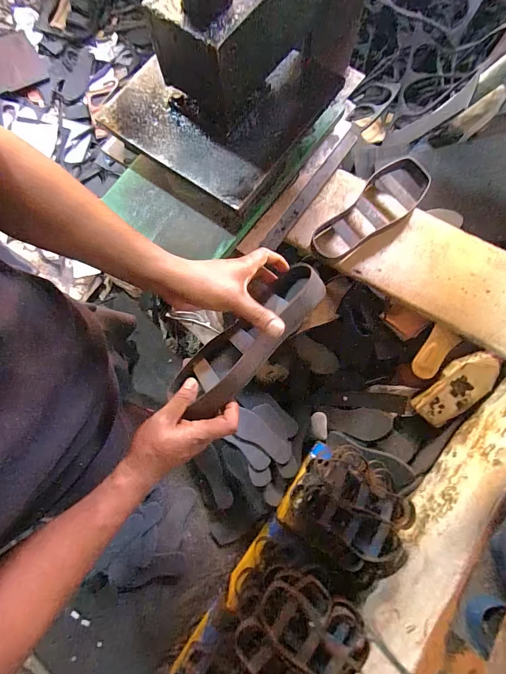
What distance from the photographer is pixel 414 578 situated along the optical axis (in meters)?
0.719

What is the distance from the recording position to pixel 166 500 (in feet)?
3.795

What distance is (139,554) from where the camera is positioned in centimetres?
111.9

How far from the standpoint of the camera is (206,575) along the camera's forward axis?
114.5cm

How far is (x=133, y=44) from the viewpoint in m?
1.409

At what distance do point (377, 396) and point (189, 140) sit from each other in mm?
847

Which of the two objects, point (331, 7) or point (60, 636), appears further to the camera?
point (60, 636)

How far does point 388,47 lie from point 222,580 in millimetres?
1821

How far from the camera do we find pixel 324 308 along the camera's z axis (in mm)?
1005

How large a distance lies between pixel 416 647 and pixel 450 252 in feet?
2.394

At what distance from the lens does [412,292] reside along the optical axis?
1.894ft

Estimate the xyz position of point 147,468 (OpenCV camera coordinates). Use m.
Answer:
(-0.118, 0.147, 0.369)

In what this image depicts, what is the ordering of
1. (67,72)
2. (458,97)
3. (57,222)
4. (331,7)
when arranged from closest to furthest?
(57,222) < (331,7) < (458,97) < (67,72)

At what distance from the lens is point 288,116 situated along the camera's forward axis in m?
0.546

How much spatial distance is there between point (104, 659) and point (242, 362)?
1.348 metres

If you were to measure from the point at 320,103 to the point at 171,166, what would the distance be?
0.273 m

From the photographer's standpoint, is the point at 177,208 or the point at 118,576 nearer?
the point at 177,208

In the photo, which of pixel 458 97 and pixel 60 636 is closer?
pixel 458 97

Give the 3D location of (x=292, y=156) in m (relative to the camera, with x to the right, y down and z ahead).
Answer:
(0.069, -0.316, 0.575)

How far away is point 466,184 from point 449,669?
1.048m

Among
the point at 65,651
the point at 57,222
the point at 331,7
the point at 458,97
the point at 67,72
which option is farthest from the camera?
the point at 67,72

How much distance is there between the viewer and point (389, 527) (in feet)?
2.526

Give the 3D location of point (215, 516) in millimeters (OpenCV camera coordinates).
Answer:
(-132, 627, 1149)
